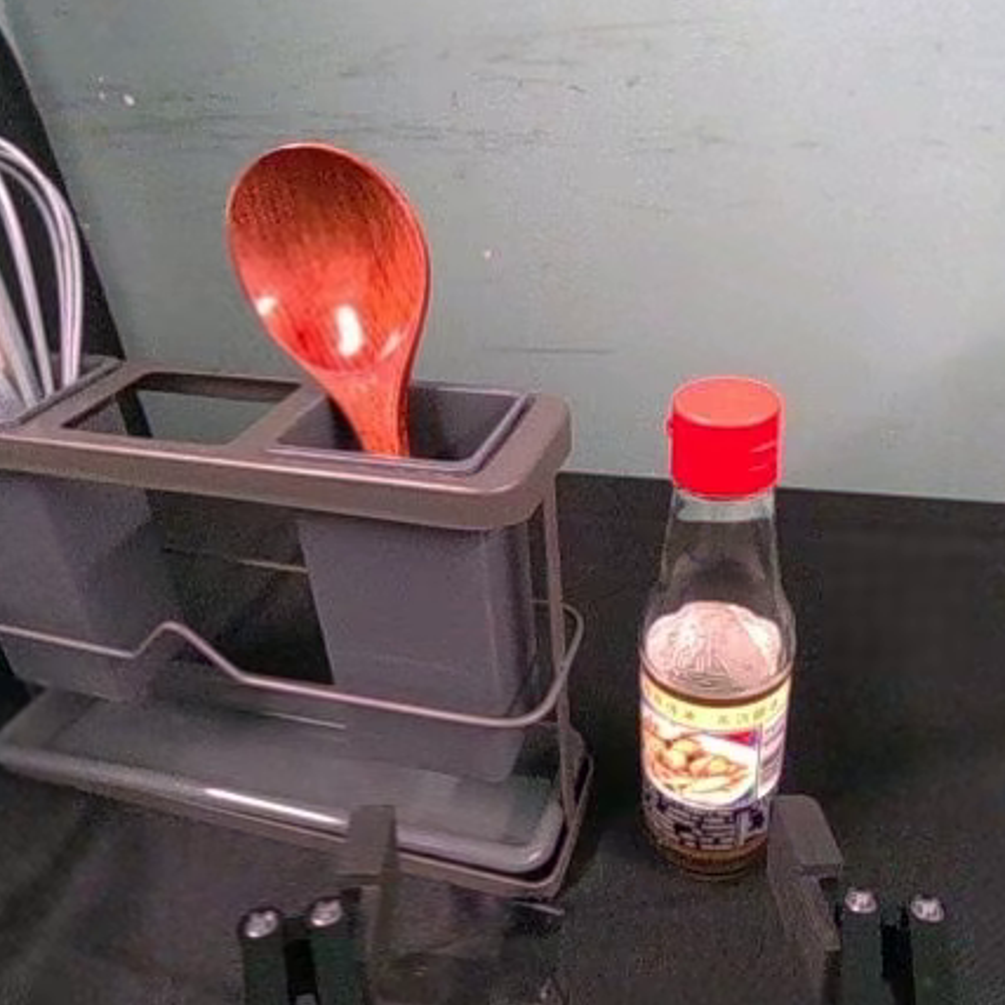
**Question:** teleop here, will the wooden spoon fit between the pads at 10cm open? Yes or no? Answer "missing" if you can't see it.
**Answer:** yes

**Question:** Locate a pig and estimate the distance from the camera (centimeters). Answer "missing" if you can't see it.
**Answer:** missing

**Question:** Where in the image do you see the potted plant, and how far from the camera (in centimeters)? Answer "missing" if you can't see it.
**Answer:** missing

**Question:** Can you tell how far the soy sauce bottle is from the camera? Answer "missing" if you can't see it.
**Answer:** 27.5cm

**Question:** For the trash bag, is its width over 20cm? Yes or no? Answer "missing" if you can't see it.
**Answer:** missing

